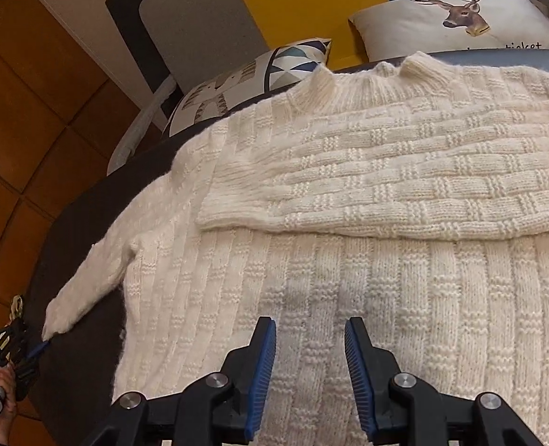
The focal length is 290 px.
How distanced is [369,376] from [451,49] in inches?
24.63

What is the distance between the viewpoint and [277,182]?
0.753 feet

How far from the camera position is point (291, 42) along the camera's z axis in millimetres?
748

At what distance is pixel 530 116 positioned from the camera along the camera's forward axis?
15.0 centimetres

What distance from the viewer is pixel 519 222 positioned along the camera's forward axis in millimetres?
119

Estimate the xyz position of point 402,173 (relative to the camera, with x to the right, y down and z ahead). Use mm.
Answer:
(83, -34, 175)

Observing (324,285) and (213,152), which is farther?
(213,152)

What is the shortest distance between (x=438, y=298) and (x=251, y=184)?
171 mm

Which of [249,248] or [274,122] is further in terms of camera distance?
[274,122]

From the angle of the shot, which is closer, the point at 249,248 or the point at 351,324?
the point at 351,324

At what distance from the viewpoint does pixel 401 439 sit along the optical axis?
0.181ft

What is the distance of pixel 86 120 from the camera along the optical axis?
1.13 metres

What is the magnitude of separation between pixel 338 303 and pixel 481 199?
108 mm

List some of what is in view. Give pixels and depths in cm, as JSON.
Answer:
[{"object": "dark tabletop", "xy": [63, 248], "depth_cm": 56.2}, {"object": "sweater", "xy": [410, 258], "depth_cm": 15.1}]

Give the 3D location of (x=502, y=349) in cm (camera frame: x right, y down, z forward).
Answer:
(10.6, 5.8, 9.6)

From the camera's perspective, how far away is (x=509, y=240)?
12.2 centimetres

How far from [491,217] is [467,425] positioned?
124 millimetres

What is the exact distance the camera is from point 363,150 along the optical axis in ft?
0.69
